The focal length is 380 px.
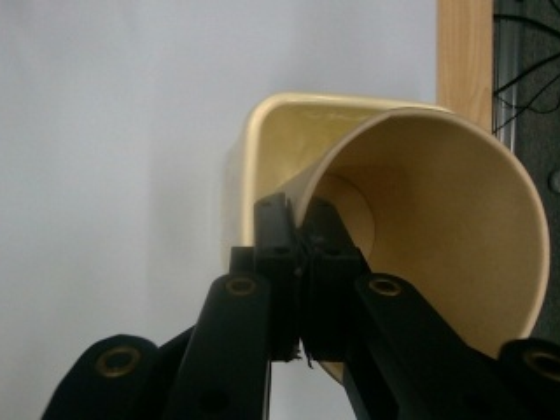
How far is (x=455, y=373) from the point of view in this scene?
5.5cm

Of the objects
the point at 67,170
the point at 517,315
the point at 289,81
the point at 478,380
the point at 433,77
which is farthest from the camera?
the point at 433,77

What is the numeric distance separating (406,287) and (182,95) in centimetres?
33.1

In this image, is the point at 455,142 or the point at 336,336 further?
the point at 455,142

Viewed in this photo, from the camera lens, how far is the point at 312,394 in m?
0.40

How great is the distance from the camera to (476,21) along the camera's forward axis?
18.81 inches

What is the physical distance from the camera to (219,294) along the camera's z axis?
7.1 centimetres

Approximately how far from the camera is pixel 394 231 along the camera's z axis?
193 mm

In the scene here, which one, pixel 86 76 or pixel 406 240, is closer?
pixel 406 240

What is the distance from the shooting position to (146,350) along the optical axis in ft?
0.19

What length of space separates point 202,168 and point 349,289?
30.4 centimetres

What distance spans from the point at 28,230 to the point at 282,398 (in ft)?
0.96

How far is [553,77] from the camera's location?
139.8 centimetres

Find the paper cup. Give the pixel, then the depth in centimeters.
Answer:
[443,237], 16.4 centimeters

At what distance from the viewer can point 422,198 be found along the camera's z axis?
0.558 feet

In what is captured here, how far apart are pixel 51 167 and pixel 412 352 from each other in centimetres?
35.3

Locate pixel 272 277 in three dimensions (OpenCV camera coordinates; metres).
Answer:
(-0.002, 0.014, 0.082)

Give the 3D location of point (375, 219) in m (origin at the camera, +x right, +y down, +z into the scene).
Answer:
(0.050, 0.005, 0.206)
